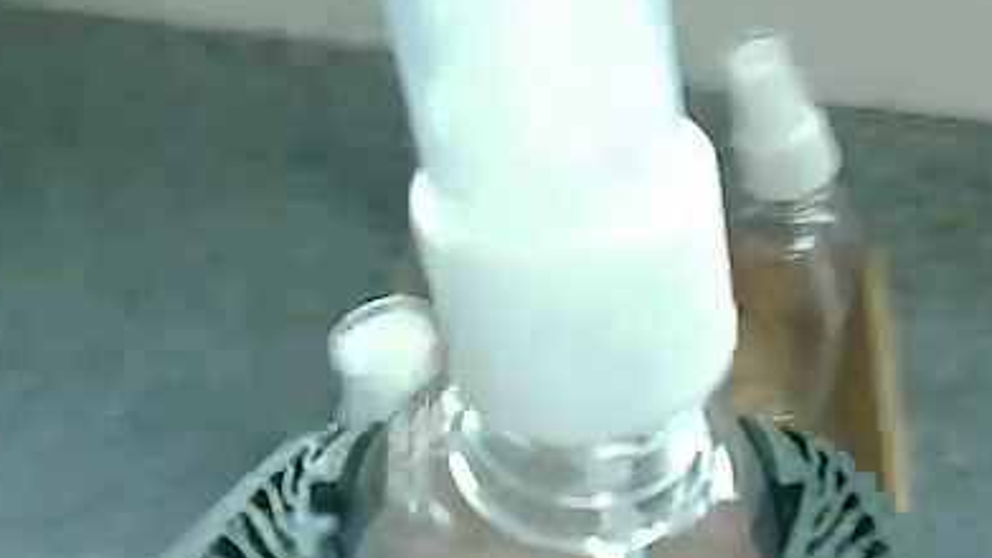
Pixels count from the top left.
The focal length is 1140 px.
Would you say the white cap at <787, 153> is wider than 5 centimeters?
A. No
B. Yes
A. No
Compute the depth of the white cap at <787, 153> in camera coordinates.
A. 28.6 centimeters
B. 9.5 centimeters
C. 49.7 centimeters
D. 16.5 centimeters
A. 28.6 centimeters
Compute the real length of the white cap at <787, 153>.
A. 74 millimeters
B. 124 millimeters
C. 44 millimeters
C. 44 millimeters
